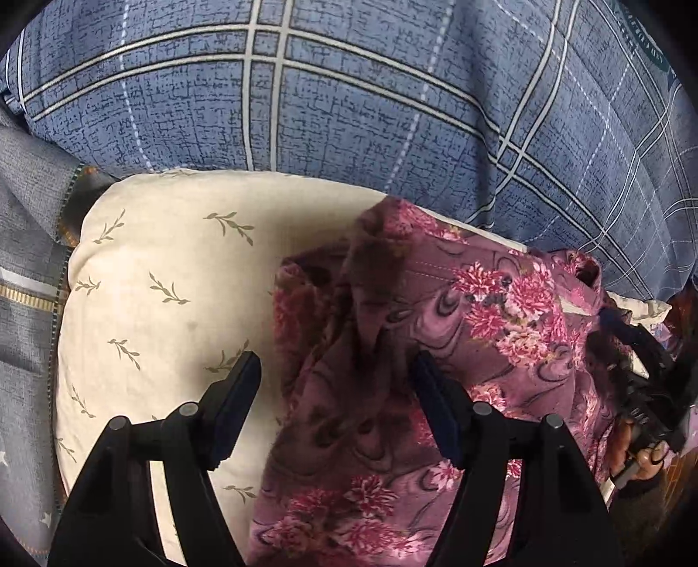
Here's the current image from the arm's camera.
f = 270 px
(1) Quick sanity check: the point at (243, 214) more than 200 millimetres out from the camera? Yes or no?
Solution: No.
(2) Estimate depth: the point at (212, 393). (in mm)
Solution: Around 83 millimetres.
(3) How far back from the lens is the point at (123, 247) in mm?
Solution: Around 135 millimetres.
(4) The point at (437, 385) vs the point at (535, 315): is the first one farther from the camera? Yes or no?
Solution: No.
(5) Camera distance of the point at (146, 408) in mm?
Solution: Around 119 millimetres.
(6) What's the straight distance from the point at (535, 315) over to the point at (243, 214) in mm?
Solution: Around 190 millimetres.
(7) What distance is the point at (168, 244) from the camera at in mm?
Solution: Around 143 millimetres.
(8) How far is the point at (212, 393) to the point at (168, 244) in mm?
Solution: Around 108 millimetres.
